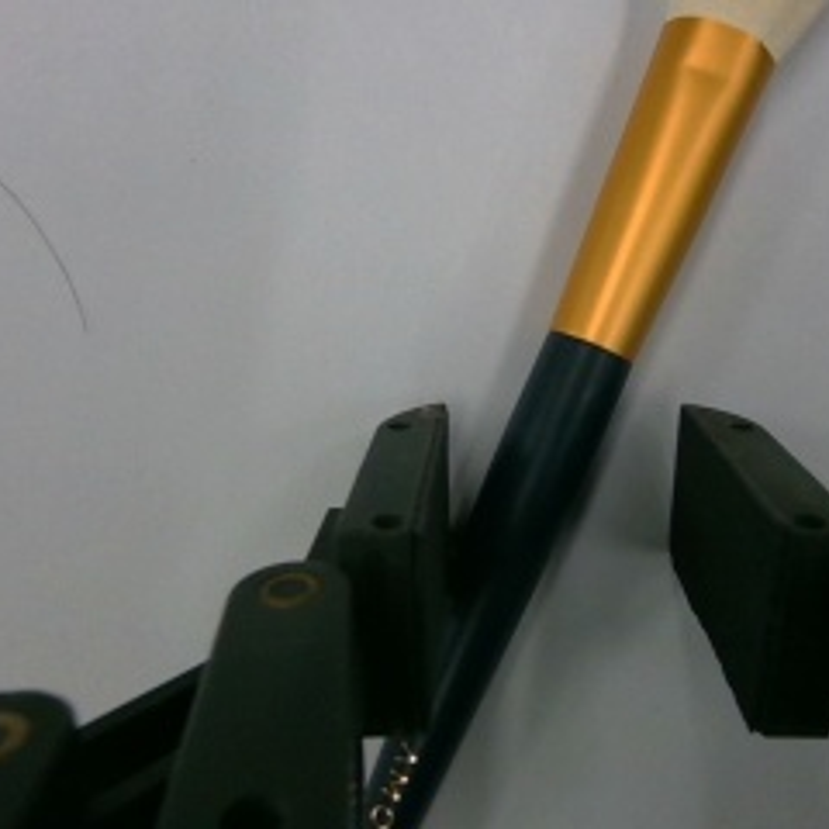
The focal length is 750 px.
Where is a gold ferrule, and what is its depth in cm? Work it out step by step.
Location: (709, 70)
Edge pixels: (613, 166), (706, 203)
Size in the image = √((706 − 613)² + (203 − 166)²) = 100 px
Real size ≈ 1.2 cm
Distance = focal length × real size / size in the image = 750 × 1.2 / 100 = 9.0 cm
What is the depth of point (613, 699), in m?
0.11
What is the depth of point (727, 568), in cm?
7.7
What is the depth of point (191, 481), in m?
0.11
